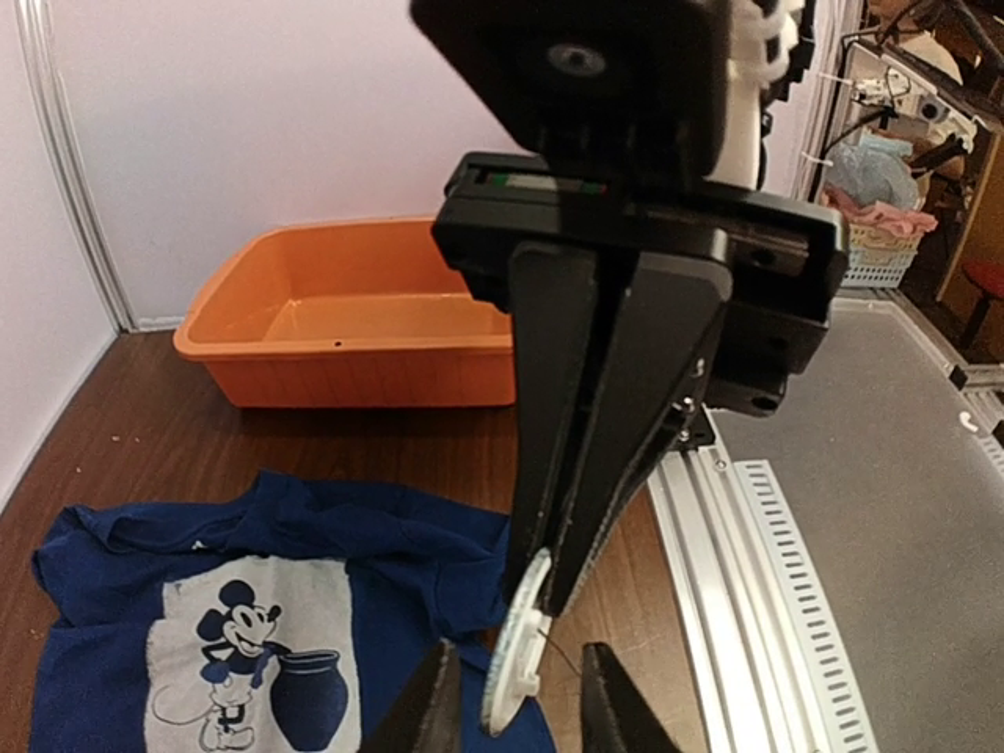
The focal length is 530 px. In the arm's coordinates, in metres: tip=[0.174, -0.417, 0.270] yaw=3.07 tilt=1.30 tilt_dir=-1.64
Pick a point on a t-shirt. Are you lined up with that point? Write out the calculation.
T-shirt: pixel (267, 620)
Where the gripper would land if lowered straight down: (521, 666)
Gap right in the picture ~ -0.191 m
Gap up in the picture ~ 0.113 m
Picture right, in the arm's axes = (cos(yaw), sin(yaw)) = (cos(3.07), sin(3.07)) = (-0.997, 0.072)
Picture up, in the arm's axes = (-sin(yaw), cos(yaw)) = (-0.072, -0.997)
Move = gap right * picture right + gap up * picture up = -0.191 * (-0.997, 0.072) + 0.113 * (-0.072, -0.997) = (0.182, -0.126) m
Target = tip + move = (0.174, -0.417) + (0.182, -0.126) = (0.356, -0.543) m
Distance to move = sqrt(0.182**2 + (-0.126)**2) = 0.221 m
Lined up (within 0.02 m)? 0.221 >= 0.02, so no
